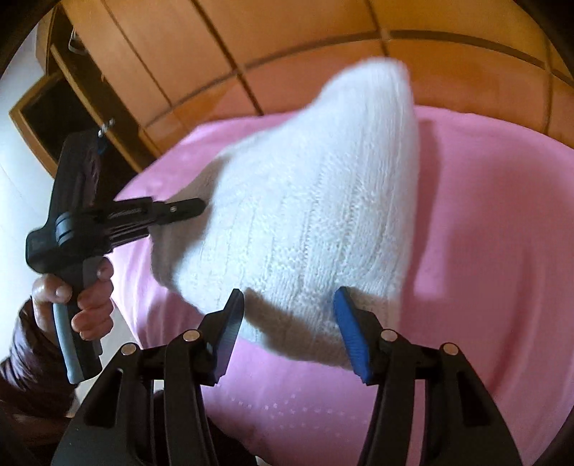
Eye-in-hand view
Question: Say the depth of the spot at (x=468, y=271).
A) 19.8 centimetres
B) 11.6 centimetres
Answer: B

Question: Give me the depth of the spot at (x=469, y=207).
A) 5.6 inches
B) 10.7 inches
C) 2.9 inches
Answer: A

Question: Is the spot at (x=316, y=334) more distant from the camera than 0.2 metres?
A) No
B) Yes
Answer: A

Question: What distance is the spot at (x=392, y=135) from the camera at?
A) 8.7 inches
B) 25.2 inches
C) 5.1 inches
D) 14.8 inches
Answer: C

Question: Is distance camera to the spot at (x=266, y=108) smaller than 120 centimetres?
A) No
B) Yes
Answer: B

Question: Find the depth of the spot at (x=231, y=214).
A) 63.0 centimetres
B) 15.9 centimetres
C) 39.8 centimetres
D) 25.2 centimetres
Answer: B

